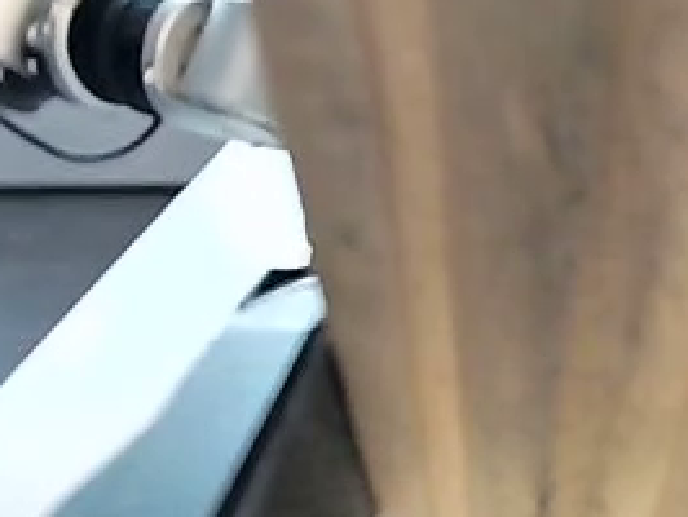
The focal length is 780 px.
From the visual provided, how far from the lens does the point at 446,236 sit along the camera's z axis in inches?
2.39

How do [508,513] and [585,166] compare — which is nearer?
[585,166]

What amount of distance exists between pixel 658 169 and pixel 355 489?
1.71 inches

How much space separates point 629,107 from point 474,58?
0.46 inches

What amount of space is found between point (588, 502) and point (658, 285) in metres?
0.026

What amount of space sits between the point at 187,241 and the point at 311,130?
449 millimetres

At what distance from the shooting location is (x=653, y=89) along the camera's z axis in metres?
0.053

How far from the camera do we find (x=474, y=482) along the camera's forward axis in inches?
2.94

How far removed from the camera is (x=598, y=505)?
72 mm

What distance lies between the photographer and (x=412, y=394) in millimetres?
71

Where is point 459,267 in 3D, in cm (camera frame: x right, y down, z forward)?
(0.9, 0.1, 6.2)

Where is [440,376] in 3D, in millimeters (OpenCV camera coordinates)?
(8, 10, 68)

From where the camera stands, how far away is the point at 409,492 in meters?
0.080

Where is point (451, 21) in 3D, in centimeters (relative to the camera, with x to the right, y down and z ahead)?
(0.7, -1.7, 5.5)

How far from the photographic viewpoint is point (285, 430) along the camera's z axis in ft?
0.213

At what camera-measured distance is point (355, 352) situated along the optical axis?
7.1 centimetres

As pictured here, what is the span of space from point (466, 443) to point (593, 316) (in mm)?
19

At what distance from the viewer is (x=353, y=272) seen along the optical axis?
0.065 m
